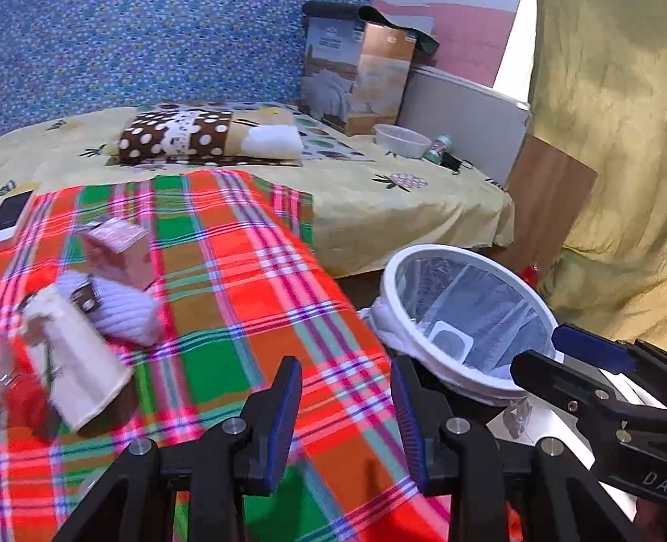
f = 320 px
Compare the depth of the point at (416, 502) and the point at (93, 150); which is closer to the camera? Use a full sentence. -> Of the point at (416, 502) and the point at (93, 150), the camera is closer to the point at (416, 502).
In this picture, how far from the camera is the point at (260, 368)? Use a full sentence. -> From where the picture was taken, the point at (260, 368) is about 22.1 cm away.
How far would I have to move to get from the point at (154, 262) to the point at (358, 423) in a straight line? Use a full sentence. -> The point at (154, 262) and the point at (358, 423) sit about 23.6 cm from each other.
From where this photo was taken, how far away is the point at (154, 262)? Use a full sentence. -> The photo places the point at (154, 262) at a depth of 28.2 cm.
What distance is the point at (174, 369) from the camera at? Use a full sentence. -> The scene depth at the point at (174, 369) is 20.0 cm.
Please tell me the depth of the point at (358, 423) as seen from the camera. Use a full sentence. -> Judging by eye, the point at (358, 423) is 19.9 cm from the camera.
